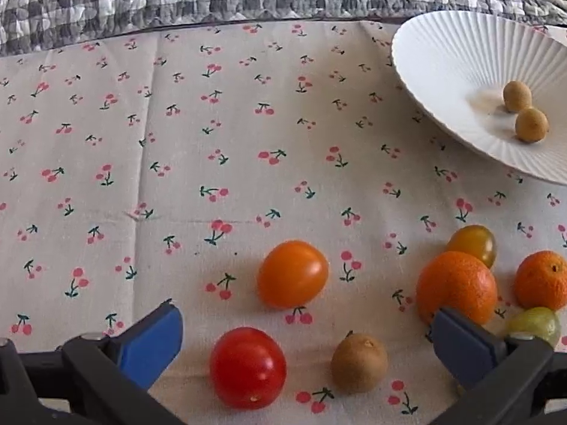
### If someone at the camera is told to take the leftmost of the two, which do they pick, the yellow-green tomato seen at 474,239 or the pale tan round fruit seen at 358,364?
the pale tan round fruit

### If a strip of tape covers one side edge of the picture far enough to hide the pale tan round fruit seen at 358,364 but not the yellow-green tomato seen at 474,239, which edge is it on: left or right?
left

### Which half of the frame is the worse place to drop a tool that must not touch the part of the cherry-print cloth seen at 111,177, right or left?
left

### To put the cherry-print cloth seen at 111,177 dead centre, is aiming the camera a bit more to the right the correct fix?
no

